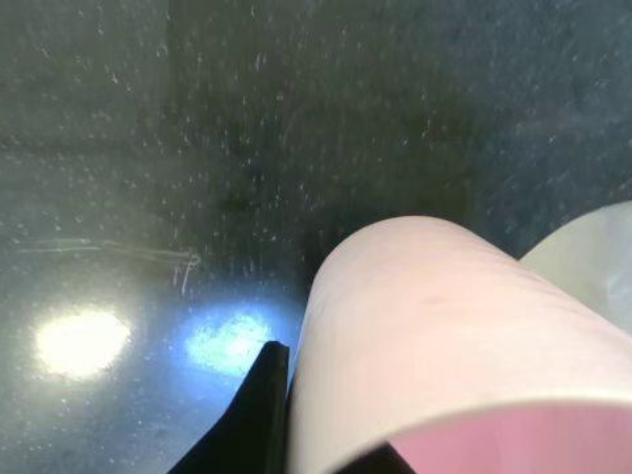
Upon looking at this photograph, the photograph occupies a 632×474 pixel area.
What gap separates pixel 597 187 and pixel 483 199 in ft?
0.143

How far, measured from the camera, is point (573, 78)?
15.2 centimetres

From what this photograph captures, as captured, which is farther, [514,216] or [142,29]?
[514,216]

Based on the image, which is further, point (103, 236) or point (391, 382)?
point (103, 236)

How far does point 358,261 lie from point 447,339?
4.4 centimetres

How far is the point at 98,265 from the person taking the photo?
0.128 m

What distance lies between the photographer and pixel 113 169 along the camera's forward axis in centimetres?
12.4

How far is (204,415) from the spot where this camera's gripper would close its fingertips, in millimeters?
63

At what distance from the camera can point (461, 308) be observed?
82mm

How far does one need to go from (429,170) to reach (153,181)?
90 millimetres

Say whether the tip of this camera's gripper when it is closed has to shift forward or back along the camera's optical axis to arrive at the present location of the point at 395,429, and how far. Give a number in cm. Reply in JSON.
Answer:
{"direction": "back", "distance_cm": 3.6}

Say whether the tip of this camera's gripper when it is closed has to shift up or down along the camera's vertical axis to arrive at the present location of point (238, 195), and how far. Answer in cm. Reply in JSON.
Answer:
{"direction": "up", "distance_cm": 4.9}

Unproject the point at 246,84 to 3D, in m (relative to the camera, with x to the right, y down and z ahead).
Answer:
(-0.021, -0.046, 0.128)

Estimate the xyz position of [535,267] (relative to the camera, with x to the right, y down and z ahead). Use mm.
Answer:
(78, 11, 161)

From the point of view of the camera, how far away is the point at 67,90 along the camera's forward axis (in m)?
0.117

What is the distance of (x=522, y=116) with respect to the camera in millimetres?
150

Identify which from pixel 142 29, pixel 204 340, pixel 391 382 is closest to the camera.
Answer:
pixel 391 382

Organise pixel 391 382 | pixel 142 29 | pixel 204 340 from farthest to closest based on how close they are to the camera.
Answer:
pixel 204 340 > pixel 142 29 > pixel 391 382

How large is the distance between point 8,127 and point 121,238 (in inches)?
1.79

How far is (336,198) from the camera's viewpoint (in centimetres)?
14.1

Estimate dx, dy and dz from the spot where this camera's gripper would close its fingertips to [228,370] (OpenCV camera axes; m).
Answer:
(-0.021, 0.010, 0.048)

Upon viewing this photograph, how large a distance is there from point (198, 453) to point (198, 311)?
0.080 metres

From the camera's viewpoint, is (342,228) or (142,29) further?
(342,228)

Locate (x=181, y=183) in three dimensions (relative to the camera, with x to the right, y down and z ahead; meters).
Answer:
(-0.042, -0.017, 0.129)

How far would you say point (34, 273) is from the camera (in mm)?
124

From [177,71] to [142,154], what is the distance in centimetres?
2.7

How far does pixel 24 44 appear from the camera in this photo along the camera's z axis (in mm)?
113
